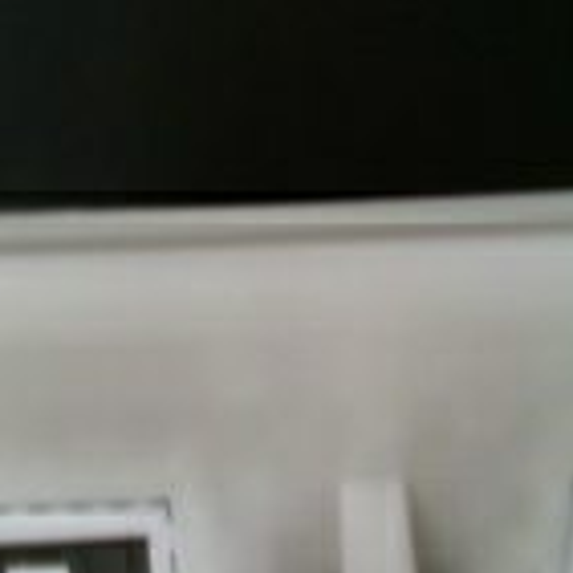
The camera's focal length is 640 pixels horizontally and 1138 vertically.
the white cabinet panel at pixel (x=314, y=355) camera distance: 103 millimetres.
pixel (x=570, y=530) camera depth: 108 millimetres.
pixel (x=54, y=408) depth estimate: 107 millimetres.
